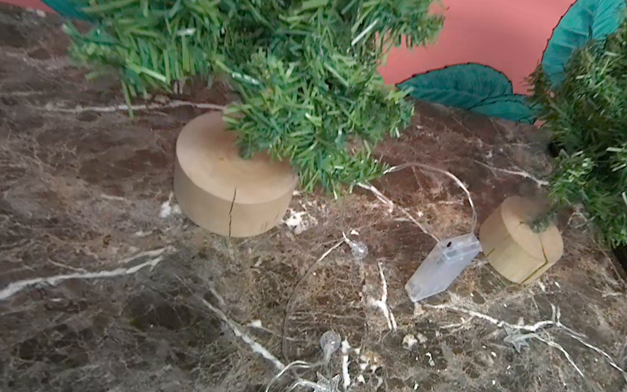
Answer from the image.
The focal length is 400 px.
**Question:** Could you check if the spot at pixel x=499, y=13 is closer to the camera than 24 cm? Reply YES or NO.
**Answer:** NO

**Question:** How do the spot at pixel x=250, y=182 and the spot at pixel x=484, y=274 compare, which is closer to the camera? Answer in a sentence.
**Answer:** Of the two, the spot at pixel x=250, y=182 and the spot at pixel x=484, y=274, the one nearest the camera is the spot at pixel x=250, y=182.

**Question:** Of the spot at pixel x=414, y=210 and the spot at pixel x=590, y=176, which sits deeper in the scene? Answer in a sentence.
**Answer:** In this photo, of the spot at pixel x=414, y=210 and the spot at pixel x=590, y=176, the more distant one is the spot at pixel x=414, y=210.

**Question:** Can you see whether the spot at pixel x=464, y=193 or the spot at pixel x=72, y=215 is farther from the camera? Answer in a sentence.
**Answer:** In terms of distance to the camera, between the spot at pixel x=464, y=193 and the spot at pixel x=72, y=215 the larger belongs to the spot at pixel x=464, y=193.

